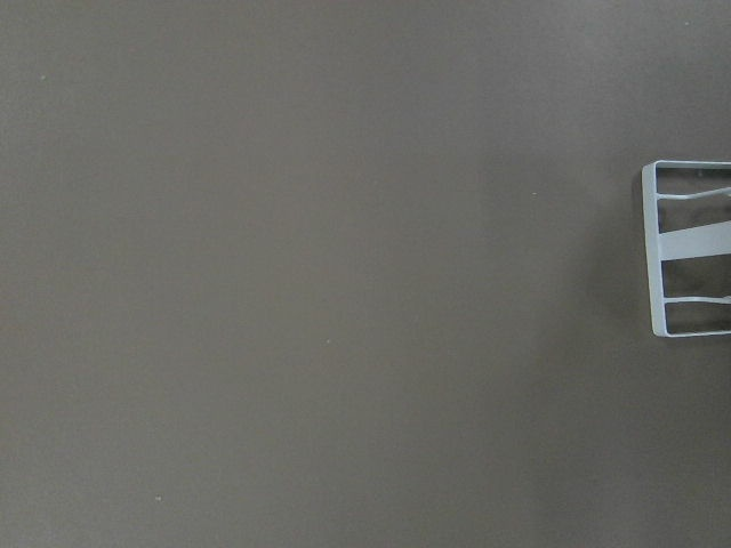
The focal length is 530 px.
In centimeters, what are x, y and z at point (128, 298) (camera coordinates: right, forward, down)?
(-15.8, 35.4, 1.4)

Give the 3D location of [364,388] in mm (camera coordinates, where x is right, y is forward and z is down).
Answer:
(-1, 372, 78)

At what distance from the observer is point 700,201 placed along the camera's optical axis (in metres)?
0.418

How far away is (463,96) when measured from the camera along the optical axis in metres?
0.395

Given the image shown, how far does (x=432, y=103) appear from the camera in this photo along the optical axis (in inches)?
15.42

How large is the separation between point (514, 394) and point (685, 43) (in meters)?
0.313

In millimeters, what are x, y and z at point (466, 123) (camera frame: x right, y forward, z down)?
(74, 394, -114)

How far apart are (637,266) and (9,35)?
47.6 centimetres

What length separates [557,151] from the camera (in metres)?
0.402

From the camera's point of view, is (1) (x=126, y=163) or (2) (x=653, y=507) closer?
(1) (x=126, y=163)

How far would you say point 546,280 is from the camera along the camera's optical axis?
0.395 m

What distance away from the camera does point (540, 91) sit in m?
0.404

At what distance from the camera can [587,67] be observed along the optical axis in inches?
16.19

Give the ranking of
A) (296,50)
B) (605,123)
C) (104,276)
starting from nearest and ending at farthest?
(104,276) → (296,50) → (605,123)

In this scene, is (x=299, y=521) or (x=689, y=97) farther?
(x=689, y=97)

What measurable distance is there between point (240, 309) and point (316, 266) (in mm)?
60

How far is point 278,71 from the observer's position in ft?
1.240

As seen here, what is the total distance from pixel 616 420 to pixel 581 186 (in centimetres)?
17.7

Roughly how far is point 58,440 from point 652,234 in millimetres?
442

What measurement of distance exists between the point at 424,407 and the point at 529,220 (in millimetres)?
157

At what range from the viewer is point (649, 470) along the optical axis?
397 mm

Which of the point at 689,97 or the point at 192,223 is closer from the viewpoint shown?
the point at 192,223

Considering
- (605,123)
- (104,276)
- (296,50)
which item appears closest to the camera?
(104,276)
